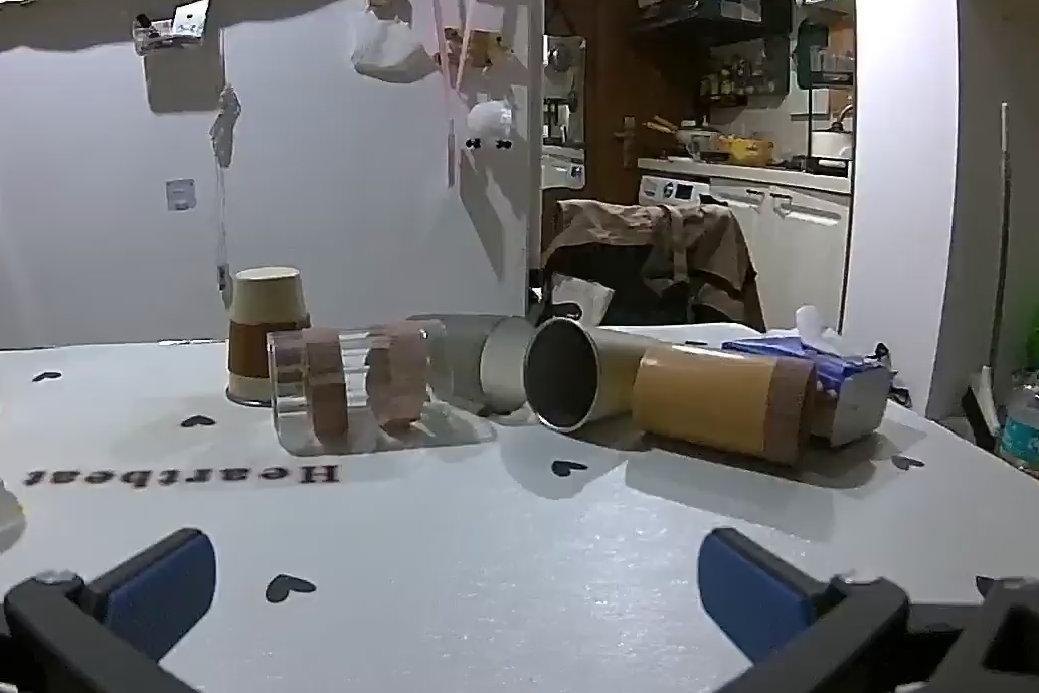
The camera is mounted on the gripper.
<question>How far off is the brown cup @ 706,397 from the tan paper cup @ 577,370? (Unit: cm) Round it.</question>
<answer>My estimate is 10cm.</answer>
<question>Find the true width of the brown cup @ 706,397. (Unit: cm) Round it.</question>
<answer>7cm</answer>
